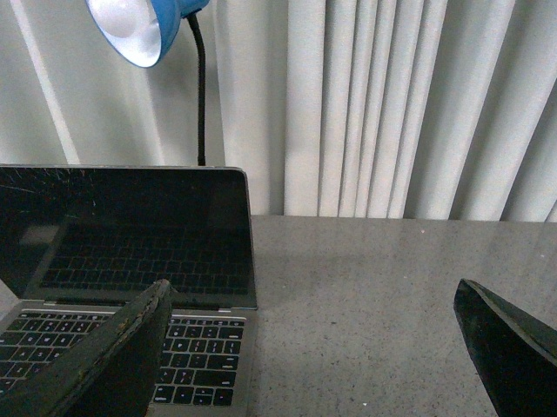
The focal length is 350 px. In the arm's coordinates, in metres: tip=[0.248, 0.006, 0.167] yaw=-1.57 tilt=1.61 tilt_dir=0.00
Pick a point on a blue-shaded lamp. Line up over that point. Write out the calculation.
Blue-shaded lamp: pixel (140, 26)
Going straight down, the gripper lands: below the picture
Gap right in the picture ≈ -0.148 m
Gap up in the picture ≈ 0.323 m
Picture right, in the arm's axes = (cos(yaw), sin(yaw)) = (cos(-1.57), sin(-1.57)) = (0.001, -1.000)
Picture up, in the arm's axes = (-sin(yaw), cos(yaw)) = (1.000, 0.001)
Move = gap right × picture right + gap up × picture up = -0.148 × (0.001, -1.000) + 0.323 × (1.000, 0.001) = (0.323, 0.148) m
Goal = tip + move = (0.248, 0.006) + (0.323, 0.148) = (0.571, 0.154) m
Distance to move = √(0.323² + 0.148²) = 0.355 m
Lined up to begin with (within 0.02 m)? 0.355 ≥ 0.02, so no
